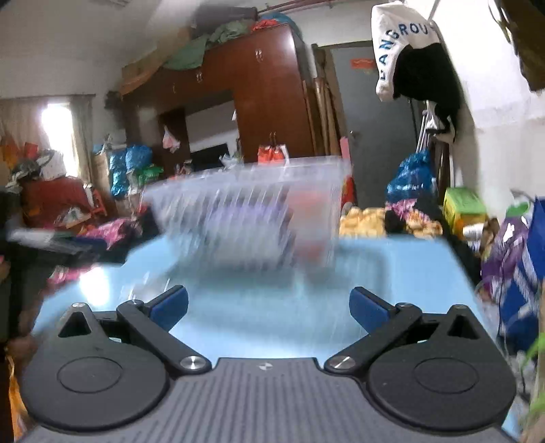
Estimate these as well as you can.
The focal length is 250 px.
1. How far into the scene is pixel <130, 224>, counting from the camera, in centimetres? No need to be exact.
approx. 143 cm
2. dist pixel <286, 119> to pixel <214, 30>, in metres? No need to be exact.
approx. 1.52 m
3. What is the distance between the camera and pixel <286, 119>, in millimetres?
approx. 2341 mm
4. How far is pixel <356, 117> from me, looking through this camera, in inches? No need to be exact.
approx. 92 in
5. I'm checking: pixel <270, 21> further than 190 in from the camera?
no
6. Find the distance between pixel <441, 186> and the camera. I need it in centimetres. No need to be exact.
approx. 130 cm
